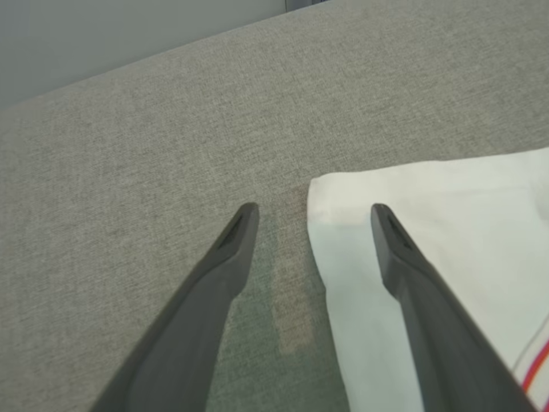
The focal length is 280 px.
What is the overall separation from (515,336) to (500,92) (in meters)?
0.12

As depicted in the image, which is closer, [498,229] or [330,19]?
[498,229]

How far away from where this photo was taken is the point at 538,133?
0.398 feet

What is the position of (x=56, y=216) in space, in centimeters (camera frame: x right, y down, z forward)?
(-10.7, 0.5, 14.6)

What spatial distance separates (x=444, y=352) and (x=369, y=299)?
0.194 ft

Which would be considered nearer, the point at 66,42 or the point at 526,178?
the point at 526,178

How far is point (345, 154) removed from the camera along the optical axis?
133 mm

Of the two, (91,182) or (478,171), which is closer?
(478,171)

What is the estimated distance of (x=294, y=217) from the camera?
0.13 meters

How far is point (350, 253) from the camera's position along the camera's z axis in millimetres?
118

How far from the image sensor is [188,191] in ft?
0.46

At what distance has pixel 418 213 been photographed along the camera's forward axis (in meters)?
0.12

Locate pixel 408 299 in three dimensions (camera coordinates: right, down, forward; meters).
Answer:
(0.035, 0.024, 0.069)

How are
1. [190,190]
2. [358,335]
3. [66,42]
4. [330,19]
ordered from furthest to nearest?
[66,42] > [330,19] > [190,190] > [358,335]

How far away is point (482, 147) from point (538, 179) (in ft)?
0.10

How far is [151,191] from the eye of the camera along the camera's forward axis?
14.3 cm

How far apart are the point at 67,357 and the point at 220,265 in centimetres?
9.8

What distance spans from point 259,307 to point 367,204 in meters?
0.07

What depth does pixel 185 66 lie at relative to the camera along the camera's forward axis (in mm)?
172

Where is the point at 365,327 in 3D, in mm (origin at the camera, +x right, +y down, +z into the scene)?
(37, 49, 110)

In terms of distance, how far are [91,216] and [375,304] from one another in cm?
13.8

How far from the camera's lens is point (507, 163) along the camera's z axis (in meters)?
0.12

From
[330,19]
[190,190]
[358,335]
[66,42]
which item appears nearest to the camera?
[358,335]
